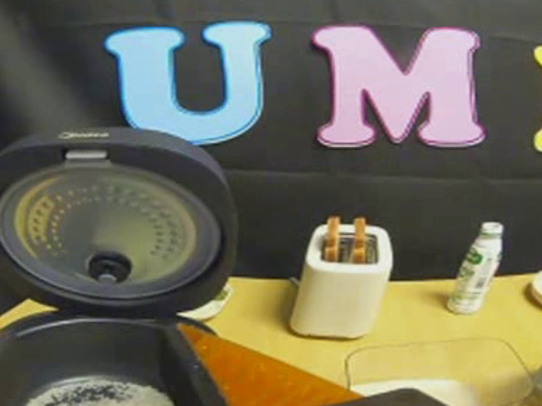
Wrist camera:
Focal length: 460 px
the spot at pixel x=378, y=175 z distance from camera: 93 cm
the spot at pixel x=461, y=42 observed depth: 83 cm
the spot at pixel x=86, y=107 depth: 88 cm
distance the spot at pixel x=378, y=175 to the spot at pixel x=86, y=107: 65 cm
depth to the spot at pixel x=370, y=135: 91 cm
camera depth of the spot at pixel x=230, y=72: 86 cm
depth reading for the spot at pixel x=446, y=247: 97 cm
